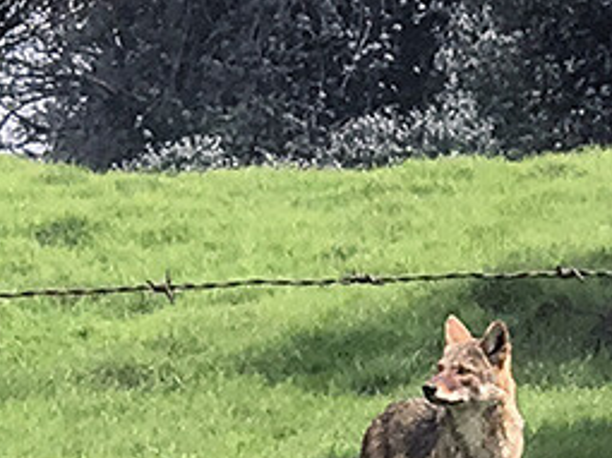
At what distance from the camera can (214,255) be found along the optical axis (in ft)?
91.7

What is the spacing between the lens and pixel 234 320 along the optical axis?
2362cm

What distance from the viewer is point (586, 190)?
30.8 meters

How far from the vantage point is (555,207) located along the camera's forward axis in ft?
97.5

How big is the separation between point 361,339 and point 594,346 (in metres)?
2.59

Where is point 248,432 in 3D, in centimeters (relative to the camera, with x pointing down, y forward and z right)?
(174, 1781, -49)

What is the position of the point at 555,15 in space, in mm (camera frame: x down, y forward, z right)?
(-3091, 30208, 3613)

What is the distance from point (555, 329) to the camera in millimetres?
21621

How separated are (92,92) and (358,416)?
3735 cm

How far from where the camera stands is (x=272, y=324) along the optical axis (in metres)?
23.2

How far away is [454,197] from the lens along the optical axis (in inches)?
1221

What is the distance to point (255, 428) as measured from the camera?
713 inches

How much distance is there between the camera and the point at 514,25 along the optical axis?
1230 inches

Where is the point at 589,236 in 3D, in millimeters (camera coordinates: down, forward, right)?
(91, 27472, 3744)

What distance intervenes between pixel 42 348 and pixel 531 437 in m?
7.86

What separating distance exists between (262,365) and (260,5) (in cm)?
3118

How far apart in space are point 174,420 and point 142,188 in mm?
15314
